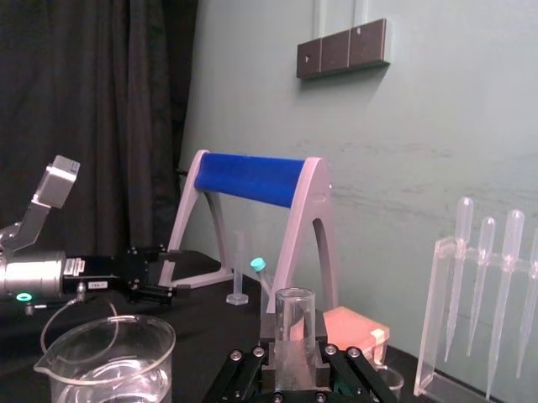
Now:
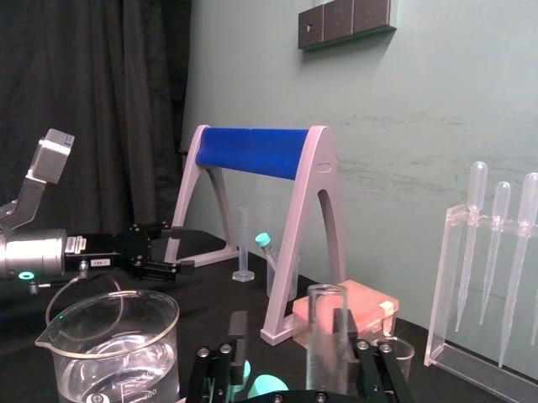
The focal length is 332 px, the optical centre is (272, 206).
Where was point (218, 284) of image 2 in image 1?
[213, 306]
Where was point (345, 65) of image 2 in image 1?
[341, 95]
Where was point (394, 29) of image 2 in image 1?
[388, 64]
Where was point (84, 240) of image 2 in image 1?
[83, 262]
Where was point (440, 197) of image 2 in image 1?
[432, 225]
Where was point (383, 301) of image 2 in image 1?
[374, 329]
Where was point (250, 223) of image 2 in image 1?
[246, 247]
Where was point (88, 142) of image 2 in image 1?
[88, 161]
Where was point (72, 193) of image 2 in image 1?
[69, 210]
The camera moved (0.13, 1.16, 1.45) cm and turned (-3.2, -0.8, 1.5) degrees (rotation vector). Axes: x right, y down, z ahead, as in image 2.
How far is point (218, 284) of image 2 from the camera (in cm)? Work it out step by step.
Same point in image 1: (213, 306)
Lens distortion: small
With the camera's turn undone = (213, 306) rotated by (3.2, 0.8, -1.5) degrees = (221, 287)
Disparity in x = 221 − 218 = 3 px, too small to triangulate
Depth ≈ 58.6 cm
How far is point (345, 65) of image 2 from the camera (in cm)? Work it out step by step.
Same point in image 1: (341, 95)
Lens distortion: small
With the camera's turn undone = (341, 95) rotated by (3.2, 0.8, -1.5) degrees = (344, 72)
Disparity in y = 72 − 65 = 7 px, too small to triangulate
Depth ≈ 80.5 cm
